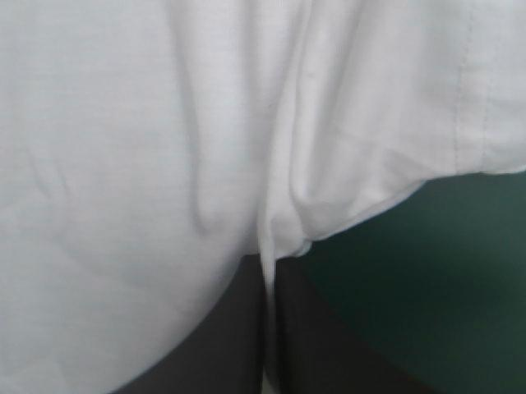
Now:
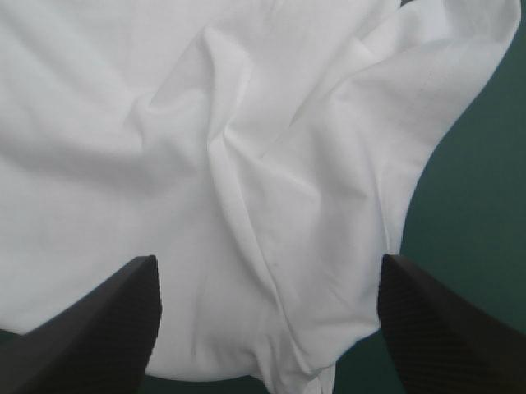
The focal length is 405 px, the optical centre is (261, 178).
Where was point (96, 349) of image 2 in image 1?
on the gripper
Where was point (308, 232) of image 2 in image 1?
out of view
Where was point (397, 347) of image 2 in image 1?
on the gripper
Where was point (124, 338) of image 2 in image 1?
on the gripper
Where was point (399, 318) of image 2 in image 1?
on the gripper
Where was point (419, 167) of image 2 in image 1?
out of view
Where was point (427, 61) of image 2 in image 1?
out of view
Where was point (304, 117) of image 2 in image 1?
out of view
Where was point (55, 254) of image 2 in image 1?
out of view
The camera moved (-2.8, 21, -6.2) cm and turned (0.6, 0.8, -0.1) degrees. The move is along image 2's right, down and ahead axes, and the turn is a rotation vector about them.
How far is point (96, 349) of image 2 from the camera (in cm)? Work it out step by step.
In image 1: it moves with the camera, so can't triangulate
Estimated depth ~ 8.2 cm
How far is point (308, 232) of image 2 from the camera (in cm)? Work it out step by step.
In image 1: out of view, so can't triangulate
Estimated depth ~ 19.9 cm
